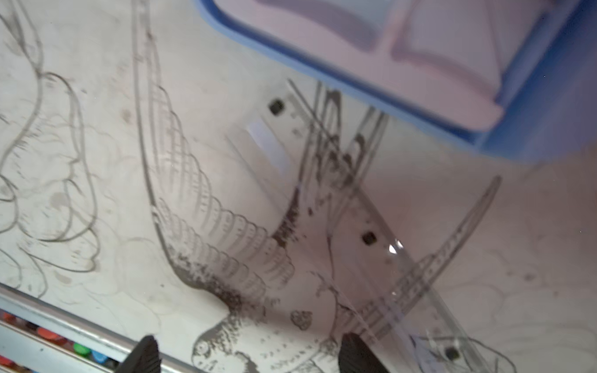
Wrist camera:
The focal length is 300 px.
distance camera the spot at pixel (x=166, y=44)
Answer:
8.9cm, roughly.
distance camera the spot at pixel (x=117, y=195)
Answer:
10.4cm, roughly.
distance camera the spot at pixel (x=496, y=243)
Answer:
10.4cm, roughly.
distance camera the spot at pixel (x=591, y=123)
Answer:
7.4cm, roughly.
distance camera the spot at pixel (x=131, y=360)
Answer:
7.5cm, roughly.
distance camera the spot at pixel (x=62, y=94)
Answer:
9.4cm, roughly.
